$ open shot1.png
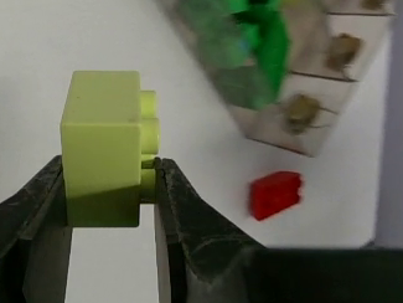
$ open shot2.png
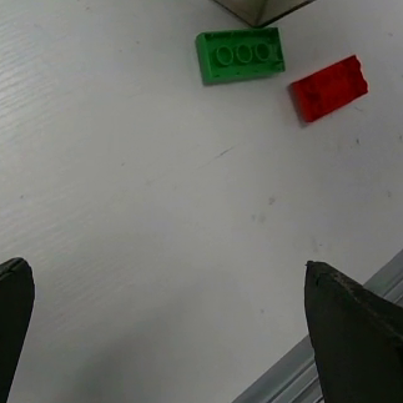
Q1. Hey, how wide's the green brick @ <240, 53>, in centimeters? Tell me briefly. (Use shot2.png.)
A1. I'd estimate 3.6 centimetres.

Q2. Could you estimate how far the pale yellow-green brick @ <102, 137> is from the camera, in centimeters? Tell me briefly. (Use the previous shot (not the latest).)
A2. Somewhere near 12.1 centimetres.

